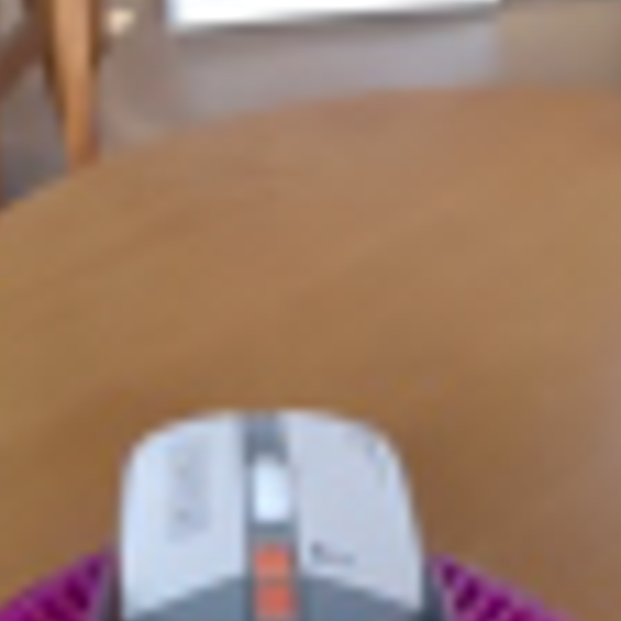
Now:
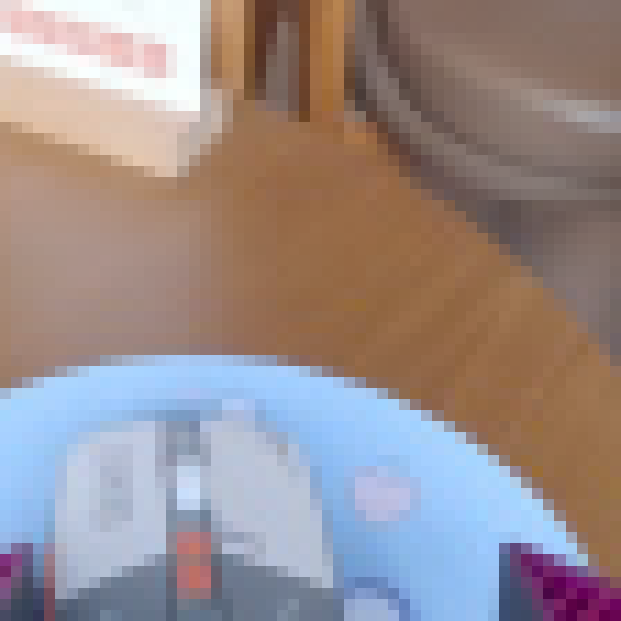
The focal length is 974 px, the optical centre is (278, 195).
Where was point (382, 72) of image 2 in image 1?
out of view
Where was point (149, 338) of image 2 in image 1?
out of view
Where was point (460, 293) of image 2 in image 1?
out of view
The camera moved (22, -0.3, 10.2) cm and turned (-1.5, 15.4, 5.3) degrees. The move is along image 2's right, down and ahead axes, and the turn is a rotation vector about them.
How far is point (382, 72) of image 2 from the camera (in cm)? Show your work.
In image 1: out of view, so can't triangulate
Depth ≈ 75.7 cm
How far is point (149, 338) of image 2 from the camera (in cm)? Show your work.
In image 1: out of view, so can't triangulate
Depth ≈ 28.8 cm
